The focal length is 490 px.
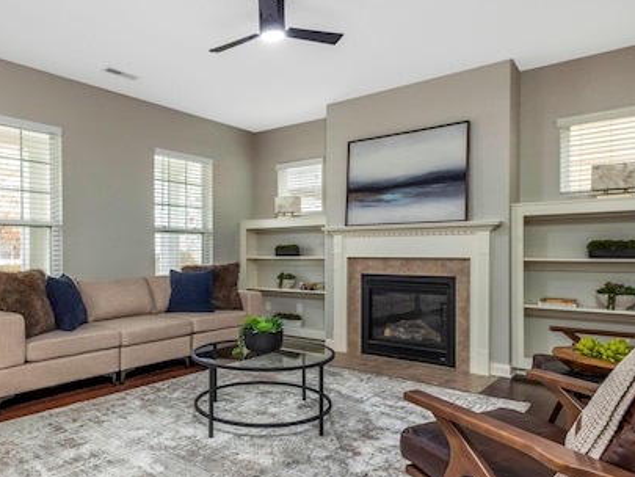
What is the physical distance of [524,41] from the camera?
4227 millimetres

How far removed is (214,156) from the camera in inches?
241

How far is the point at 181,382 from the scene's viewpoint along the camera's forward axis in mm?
3887

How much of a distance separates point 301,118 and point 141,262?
2.65 metres

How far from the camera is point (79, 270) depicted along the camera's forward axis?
178 inches

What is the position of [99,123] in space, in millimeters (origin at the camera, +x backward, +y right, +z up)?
(-4747, -2198, 1164)

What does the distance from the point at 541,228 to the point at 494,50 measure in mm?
1603

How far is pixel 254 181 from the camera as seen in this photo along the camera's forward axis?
6.76 m

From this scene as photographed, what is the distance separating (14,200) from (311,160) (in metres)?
3.48

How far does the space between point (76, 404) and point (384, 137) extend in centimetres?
378

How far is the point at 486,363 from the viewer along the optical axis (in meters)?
4.60

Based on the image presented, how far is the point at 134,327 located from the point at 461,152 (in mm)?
3334

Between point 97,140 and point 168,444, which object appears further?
point 97,140

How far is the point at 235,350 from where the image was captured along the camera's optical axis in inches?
127

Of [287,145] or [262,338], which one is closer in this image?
[262,338]

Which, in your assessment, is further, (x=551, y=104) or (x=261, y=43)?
(x=551, y=104)

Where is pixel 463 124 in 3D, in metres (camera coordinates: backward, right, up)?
(-4.79, 1.30, 1.03)

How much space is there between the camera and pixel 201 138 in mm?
5934

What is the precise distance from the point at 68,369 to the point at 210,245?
9.37 feet

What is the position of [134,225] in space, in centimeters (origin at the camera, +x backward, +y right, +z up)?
(-507, -197, 14)

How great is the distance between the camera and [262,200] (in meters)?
6.72

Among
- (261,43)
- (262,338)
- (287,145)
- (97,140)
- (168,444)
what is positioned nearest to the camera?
(168,444)

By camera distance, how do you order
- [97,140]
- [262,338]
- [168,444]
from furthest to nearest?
1. [97,140]
2. [262,338]
3. [168,444]
